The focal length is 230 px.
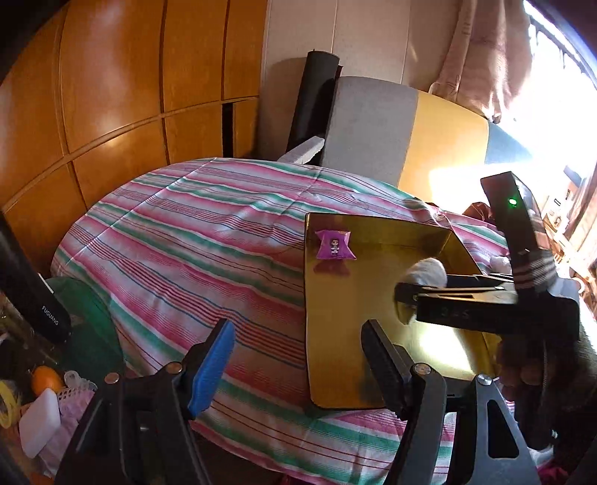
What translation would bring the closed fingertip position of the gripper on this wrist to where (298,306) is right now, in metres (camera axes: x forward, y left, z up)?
(0.150, -0.003, -0.021)

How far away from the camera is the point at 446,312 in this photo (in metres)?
0.123

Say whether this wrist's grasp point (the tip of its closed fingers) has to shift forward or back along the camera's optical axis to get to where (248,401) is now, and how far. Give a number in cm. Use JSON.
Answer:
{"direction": "forward", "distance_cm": 5.8}

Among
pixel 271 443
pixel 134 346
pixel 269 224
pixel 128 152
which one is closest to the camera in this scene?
pixel 271 443

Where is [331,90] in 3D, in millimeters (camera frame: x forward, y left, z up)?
(893, -171, 841)

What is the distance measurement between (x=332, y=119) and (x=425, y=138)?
0.434m

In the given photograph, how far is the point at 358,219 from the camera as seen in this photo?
1.152ft

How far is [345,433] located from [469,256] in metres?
0.318

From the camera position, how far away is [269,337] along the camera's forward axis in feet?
0.804

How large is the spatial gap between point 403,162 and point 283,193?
27.57 inches

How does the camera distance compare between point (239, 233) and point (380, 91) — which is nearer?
point (239, 233)

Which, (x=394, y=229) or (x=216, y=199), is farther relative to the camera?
(x=216, y=199)

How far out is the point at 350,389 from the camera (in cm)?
20.7

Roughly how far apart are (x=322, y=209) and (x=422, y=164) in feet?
2.371

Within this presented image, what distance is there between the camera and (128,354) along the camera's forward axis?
205mm

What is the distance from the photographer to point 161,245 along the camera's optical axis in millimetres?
340

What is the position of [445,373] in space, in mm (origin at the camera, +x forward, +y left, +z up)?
(214, -183, -138)

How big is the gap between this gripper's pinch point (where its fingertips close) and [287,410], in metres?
0.122

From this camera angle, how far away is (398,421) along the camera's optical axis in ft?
0.573

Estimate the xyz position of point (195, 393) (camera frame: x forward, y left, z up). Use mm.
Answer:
(60, 33, -43)

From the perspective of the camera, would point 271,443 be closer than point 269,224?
Yes

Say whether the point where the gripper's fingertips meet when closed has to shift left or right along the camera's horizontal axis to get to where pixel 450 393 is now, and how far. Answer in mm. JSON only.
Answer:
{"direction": "right", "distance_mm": 53}

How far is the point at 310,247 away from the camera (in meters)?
0.357

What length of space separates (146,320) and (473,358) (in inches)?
17.13

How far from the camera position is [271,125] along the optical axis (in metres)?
1.235

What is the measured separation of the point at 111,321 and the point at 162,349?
10.4 cm

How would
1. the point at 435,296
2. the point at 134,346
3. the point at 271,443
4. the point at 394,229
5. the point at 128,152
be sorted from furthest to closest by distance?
the point at 128,152
the point at 394,229
the point at 134,346
the point at 271,443
the point at 435,296
